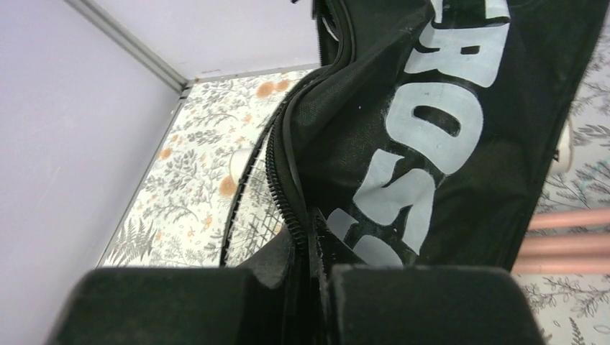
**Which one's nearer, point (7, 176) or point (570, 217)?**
Point (570, 217) is nearer the lens.

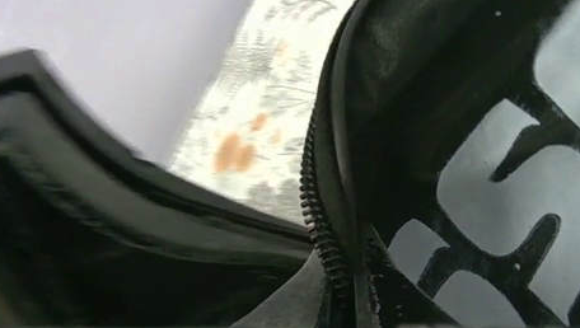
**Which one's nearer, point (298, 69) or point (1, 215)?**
Point (1, 215) is nearer the lens.

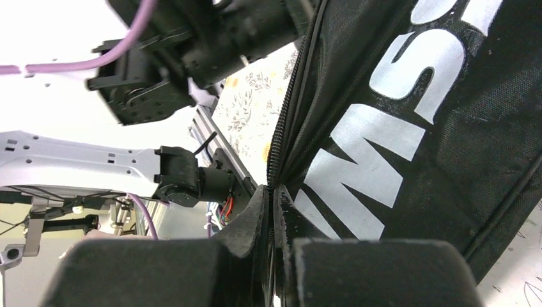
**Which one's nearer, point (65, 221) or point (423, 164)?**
Point (423, 164) is nearer the lens.

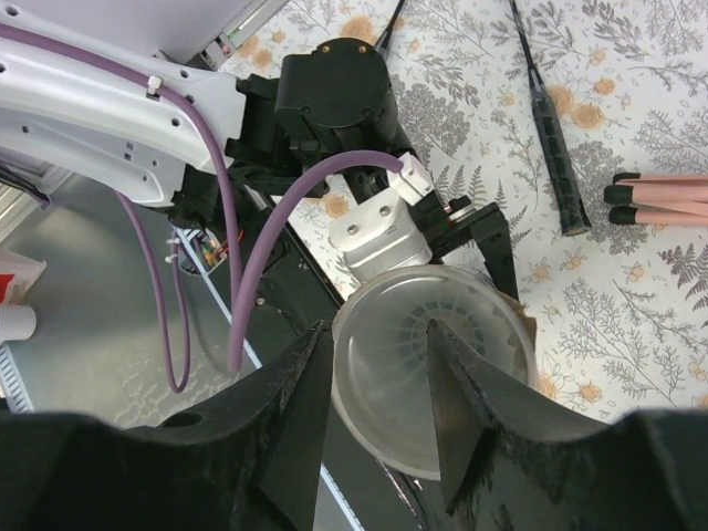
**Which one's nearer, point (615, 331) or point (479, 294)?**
Point (479, 294) is nearer the lens.

